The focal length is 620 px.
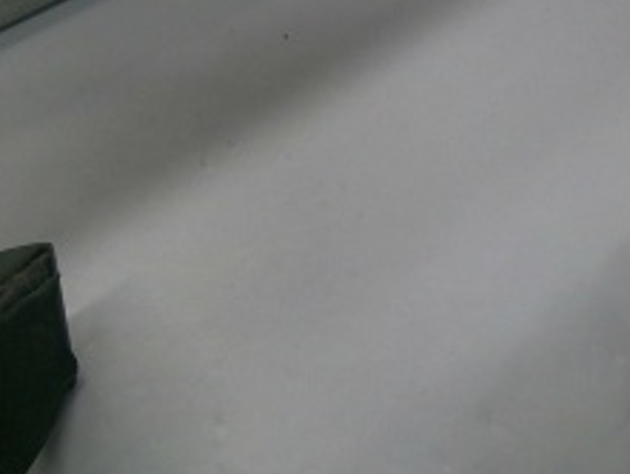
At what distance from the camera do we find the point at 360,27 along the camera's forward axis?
129mm

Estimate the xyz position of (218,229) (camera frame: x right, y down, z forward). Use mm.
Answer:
(-17, -1, 108)

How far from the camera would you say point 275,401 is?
95mm

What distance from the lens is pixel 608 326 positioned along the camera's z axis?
0.101 m

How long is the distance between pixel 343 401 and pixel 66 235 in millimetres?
55

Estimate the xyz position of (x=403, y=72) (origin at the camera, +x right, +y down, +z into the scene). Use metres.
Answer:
(0.018, -0.032, 0.124)

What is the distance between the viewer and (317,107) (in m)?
0.120

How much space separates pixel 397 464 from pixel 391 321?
2.3cm

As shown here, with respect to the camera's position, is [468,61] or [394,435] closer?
[394,435]

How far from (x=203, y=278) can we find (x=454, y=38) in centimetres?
7.1

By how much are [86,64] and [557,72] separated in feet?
0.304

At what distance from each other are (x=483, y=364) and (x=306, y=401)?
0.095 feet

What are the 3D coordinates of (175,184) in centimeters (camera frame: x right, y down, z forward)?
(-2.5, -0.9, 11.2)

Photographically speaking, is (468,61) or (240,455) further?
(468,61)

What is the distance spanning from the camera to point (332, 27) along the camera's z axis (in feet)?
0.423

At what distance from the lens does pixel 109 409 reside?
3.72 inches

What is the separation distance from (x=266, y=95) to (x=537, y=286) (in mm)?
61

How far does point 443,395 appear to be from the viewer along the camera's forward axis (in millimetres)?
95

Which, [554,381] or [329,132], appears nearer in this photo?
[554,381]

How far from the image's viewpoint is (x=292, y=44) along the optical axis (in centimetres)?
12.7

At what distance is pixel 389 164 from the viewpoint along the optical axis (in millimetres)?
114
